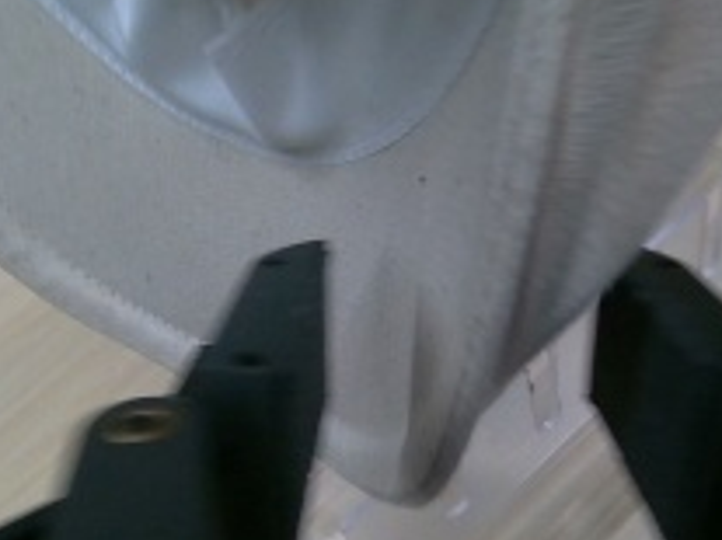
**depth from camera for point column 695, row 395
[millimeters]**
Somewhere near 77mm.

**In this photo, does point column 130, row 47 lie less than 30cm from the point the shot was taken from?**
yep

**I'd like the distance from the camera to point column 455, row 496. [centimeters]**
Point column 455, row 496 sits about 22.8cm away.

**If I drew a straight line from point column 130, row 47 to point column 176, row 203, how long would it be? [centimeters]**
About 3.6cm apart.

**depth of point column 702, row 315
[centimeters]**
Estimated at 8.7cm.

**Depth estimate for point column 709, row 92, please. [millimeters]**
The depth is 85mm.

